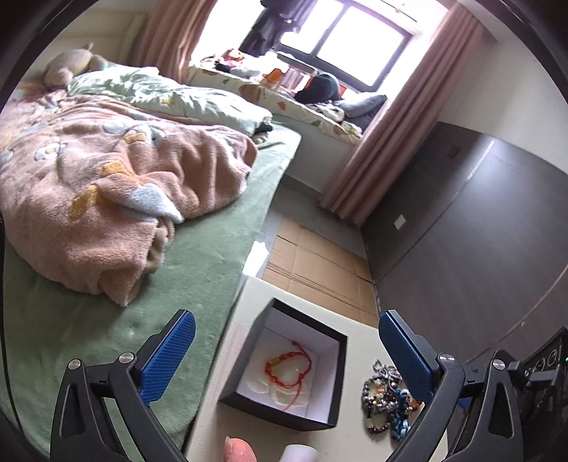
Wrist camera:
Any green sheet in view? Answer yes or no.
yes
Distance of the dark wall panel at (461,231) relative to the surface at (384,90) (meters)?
approximately 1.950 metres
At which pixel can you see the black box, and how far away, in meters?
(337,383), 0.193 metres
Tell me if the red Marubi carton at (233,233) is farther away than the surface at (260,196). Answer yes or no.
no red Marubi carton in this image
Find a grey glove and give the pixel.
can't see any grey glove
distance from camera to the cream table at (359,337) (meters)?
approximately 0.329 metres
